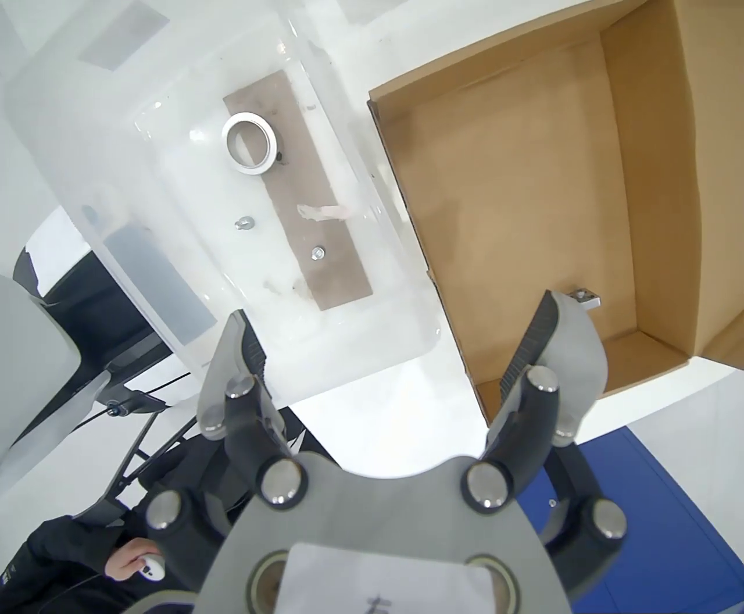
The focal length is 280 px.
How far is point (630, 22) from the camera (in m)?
0.188
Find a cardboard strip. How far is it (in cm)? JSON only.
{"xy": [337, 280], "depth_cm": 29.1}
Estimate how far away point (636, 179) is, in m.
0.246
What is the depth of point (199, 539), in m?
0.059
